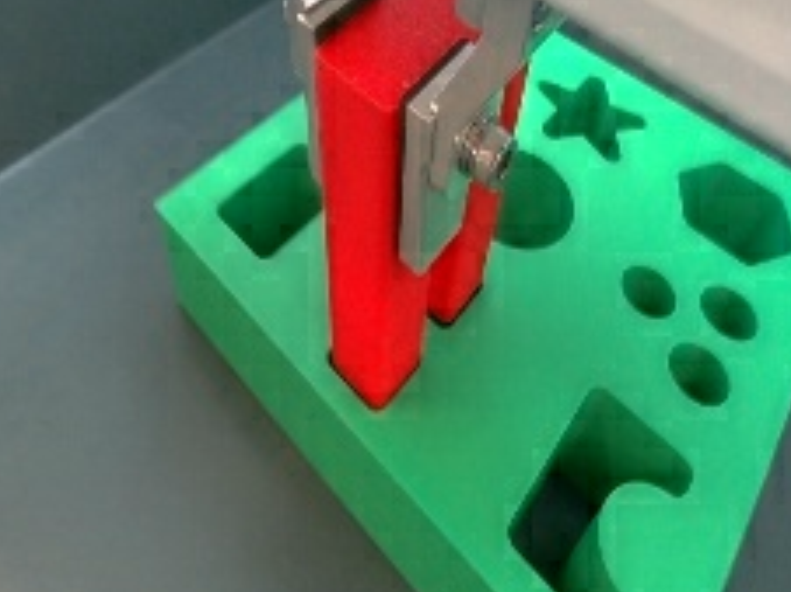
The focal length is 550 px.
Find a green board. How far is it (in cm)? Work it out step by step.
Pixel: (572, 471)
Opposite edges: (357, 519), (781, 170)
Apparent size = √((781 - 357)² + (519 - 170)²) = 549 px
Physical size ≈ 23.6 cm
Depth = focal length · physical size / apparent size = 550 · 23.6 / 549 = 23.6 cm
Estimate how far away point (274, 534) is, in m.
0.216
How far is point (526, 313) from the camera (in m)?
0.213
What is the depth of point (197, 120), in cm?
34.6
